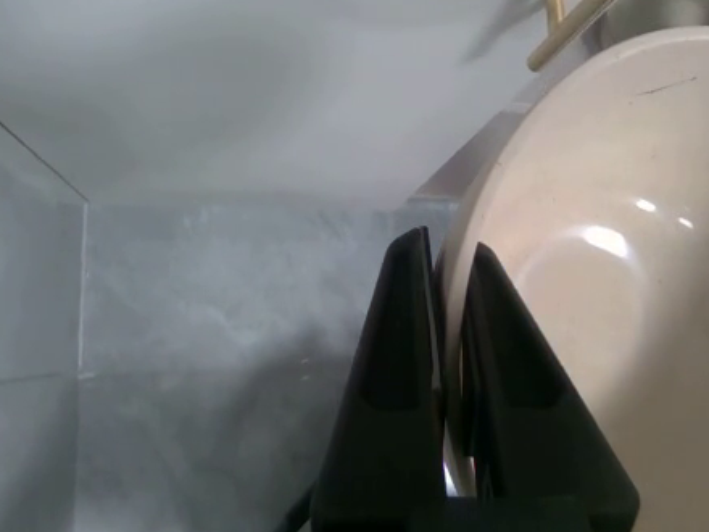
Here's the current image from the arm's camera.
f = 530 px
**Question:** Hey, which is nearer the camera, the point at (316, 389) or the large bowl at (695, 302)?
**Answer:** the large bowl at (695, 302)

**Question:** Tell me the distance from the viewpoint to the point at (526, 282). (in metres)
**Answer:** Maybe 0.158 m.

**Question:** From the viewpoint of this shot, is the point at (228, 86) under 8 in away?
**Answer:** No

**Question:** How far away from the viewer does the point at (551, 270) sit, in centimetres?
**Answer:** Maybe 15.8 cm.

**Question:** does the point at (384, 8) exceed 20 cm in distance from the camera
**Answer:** Yes

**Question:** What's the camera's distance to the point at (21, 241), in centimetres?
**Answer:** About 56.8 cm.

